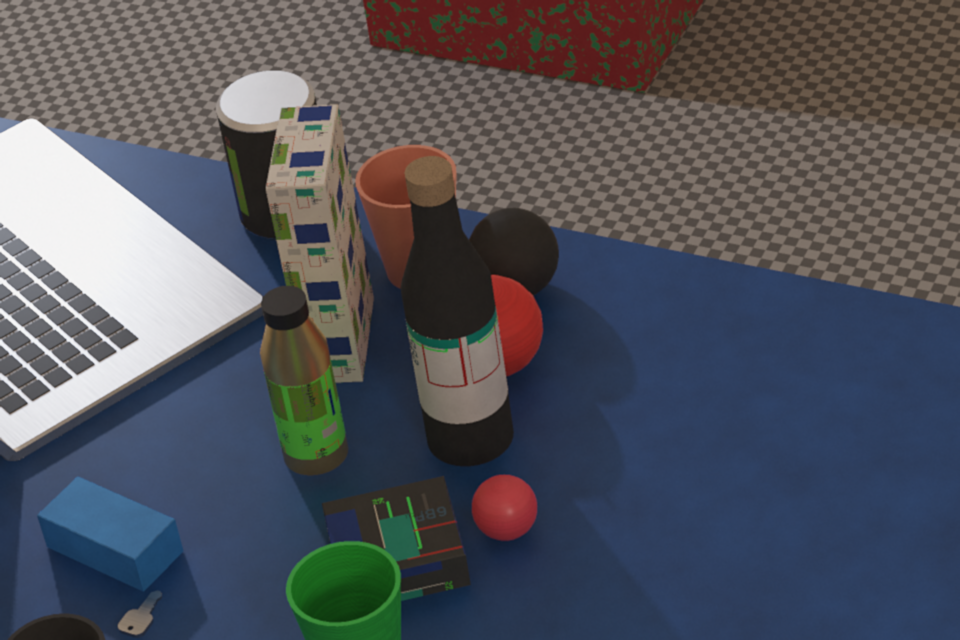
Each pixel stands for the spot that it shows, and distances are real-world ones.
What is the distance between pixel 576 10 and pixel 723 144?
24.6cm

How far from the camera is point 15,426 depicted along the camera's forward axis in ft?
6.044

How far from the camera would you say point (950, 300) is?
287.5 cm

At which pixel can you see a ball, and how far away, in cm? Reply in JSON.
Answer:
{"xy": [504, 507], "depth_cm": 169.2}

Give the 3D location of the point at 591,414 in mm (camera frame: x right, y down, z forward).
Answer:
(77, 65, 1802)

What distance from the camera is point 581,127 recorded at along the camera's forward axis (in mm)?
3188

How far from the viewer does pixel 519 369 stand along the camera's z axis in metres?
1.823

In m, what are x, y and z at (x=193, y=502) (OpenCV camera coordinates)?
(-0.195, 0.124, 1.781)

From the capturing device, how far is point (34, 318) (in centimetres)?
192.9

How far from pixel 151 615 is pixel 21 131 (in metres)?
0.558

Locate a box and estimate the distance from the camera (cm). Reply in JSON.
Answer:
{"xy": [406, 533], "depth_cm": 169.4}

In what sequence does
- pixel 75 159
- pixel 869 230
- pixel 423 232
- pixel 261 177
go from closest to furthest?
pixel 423 232
pixel 261 177
pixel 75 159
pixel 869 230

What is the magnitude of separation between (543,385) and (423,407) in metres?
0.106

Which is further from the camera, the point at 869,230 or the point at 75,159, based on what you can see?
the point at 869,230

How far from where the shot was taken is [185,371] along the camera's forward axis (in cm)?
188.4

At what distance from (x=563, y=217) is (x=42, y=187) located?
1101 millimetres

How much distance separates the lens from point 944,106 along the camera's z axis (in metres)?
3.138

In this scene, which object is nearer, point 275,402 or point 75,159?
point 275,402

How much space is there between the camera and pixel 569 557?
1.702m
